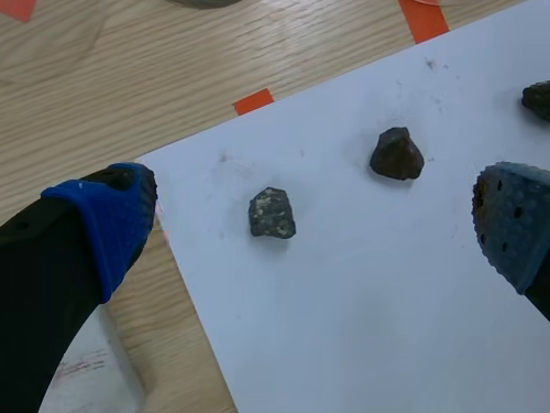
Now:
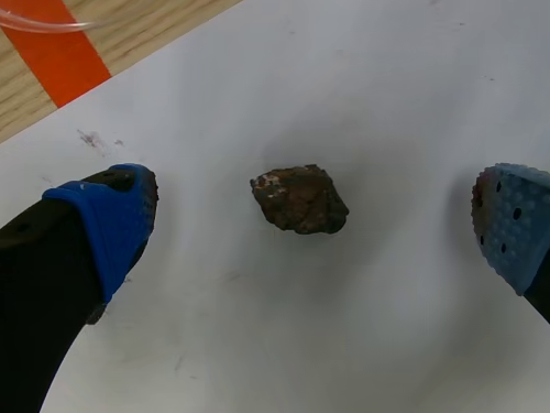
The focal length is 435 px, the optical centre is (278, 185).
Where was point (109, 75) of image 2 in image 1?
[448, 30]
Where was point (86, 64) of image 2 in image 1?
[436, 23]
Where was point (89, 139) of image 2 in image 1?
[429, 63]
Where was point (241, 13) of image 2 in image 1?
[519, 9]
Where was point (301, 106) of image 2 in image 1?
[545, 57]
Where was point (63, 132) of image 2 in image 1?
[415, 58]
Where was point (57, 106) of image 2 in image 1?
[416, 43]
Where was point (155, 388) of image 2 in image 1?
[429, 256]
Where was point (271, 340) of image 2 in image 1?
hidden
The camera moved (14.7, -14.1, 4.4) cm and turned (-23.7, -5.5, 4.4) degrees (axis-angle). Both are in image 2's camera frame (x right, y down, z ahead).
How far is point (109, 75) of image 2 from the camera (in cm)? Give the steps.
Match in image 1: (448, 30)
Lens distortion: small
Without the rotation = (448, 30) rotated by (23.7, 5.5, -4.4) degrees = (536, -264)
Parallax in x = 536 − 109 = 427 px
Pixels from centre = 536 − 278 = 258 px
Depth = (focal length × move right − pixels from centre × move ahead) / parallax = (435 × 14.7 − 258 × 4.4) / 427 = (6394.5 − 1135.2) / 427 = 5259.3 / 427 = 12.3 cm
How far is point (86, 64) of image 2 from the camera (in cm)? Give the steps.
Match in image 1: (436, 23)
Lens distortion: small
Without the rotation = (436, 23) rotated by (23.7, 5.5, -4.4) degrees = (520, -274)
Parallax in x = 520 − 86 = 434 px
Pixels from centre = 520 − 278 = 242 px
Depth = (focal length × move right − pixels from centre × move ahead) / parallax = (435 × 14.7 − 242 × 4.4) / 434 = (6394.5 − 1064.8) / 434 = 5329.7 / 434 = 12.3 cm
